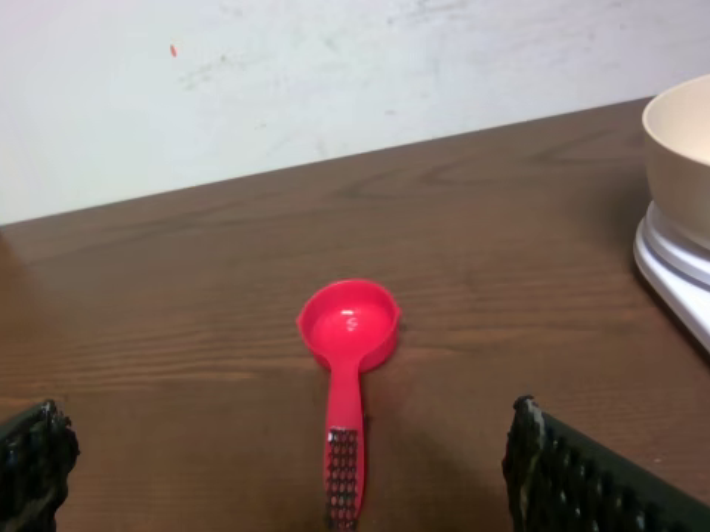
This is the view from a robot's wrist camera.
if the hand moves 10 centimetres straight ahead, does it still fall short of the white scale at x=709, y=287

yep

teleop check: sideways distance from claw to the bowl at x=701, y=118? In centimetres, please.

26.2 centimetres to the right, more or less.

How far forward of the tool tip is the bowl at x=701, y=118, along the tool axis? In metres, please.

It's 0.246 metres.

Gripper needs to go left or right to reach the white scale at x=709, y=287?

I'd say right.

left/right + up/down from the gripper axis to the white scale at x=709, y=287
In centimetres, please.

Move 23.0 centimetres to the right and 5.4 centimetres down.

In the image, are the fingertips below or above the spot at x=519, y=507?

In the image, the fingertips are above the spot at x=519, y=507.

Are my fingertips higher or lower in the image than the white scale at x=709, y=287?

In the image, the fingertips appear lower than the white scale at x=709, y=287.

